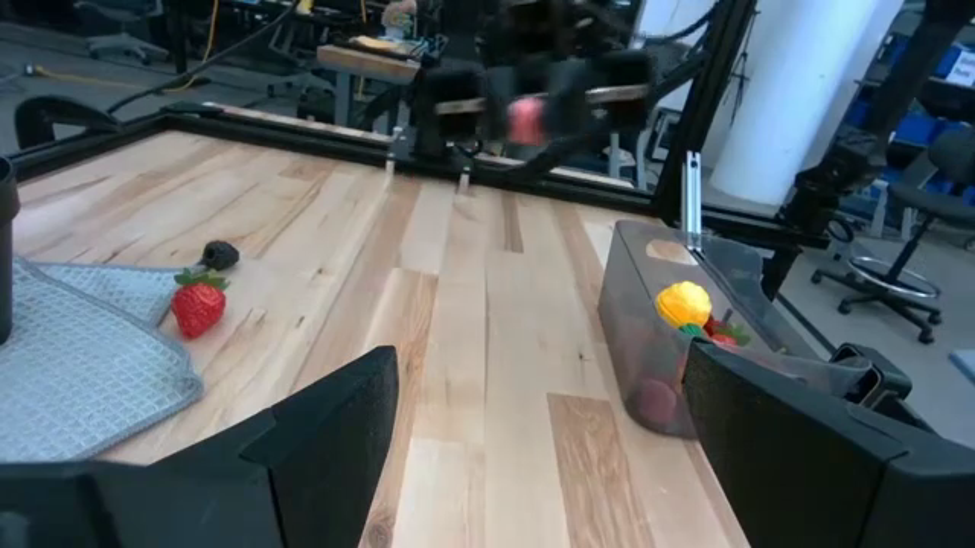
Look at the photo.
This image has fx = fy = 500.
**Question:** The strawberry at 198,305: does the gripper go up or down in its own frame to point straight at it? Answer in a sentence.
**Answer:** In the gripper's frame, the vertical direction toward the strawberry at 198,305 is down.

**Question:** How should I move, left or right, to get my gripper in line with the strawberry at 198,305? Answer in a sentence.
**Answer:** The strawberry at 198,305 is positioned to the gripper's left.

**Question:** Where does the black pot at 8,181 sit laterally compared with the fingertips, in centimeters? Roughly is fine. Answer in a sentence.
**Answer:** The TCP must translate sideways to align with the black pot at 8,181, by 27 cm left.

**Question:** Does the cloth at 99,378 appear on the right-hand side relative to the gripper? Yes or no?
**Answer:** No.

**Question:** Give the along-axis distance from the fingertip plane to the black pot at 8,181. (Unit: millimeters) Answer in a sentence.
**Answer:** Looking down the gripper's axis, the fingertips are behind the black pot at 8,181 by 169 mm.

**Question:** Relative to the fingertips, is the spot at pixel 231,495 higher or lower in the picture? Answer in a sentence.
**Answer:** In the picture, the spot at pixel 231,495 appears lower than the fingertips.

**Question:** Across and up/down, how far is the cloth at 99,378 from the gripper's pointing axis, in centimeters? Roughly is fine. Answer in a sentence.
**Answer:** The alignment correction needed for the cloth at 99,378 in the end effector's frame is 24 cm left and 9 cm down.

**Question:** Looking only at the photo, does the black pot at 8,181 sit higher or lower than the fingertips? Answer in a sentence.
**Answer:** In the photo, the black pot at 8,181 appears higher than the fingertips.

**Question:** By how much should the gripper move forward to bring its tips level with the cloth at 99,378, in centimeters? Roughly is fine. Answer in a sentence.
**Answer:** The fingertips would draw even with the cloth at 99,378 after a forward move of 15 cm.

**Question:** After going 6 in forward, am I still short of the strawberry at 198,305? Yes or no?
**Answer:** Yes.

